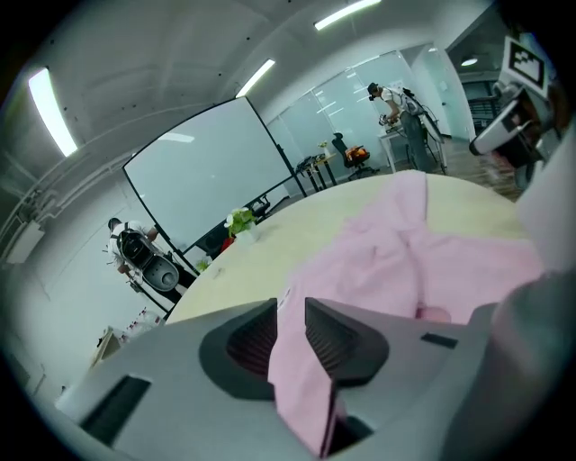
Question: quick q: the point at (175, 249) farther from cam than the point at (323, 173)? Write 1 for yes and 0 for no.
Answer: 0

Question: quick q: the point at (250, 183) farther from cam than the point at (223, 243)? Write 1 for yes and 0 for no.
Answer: 0

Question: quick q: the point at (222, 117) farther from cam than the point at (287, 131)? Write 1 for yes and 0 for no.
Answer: 0

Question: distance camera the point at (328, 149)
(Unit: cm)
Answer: 303 cm

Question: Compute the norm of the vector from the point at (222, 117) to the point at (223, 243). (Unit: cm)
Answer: 123 cm

